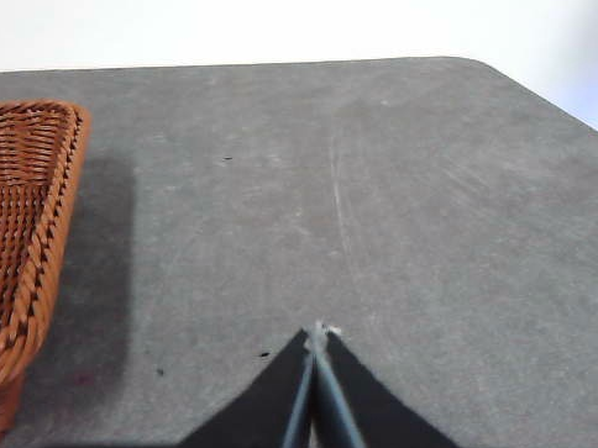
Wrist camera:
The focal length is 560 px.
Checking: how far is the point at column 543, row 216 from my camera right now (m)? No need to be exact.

0.43

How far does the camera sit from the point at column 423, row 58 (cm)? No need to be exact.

81

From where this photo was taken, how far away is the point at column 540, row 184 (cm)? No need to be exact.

47

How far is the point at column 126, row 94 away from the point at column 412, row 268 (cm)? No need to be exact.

42

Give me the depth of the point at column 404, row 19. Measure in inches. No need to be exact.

29

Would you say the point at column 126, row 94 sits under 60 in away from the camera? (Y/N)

Y

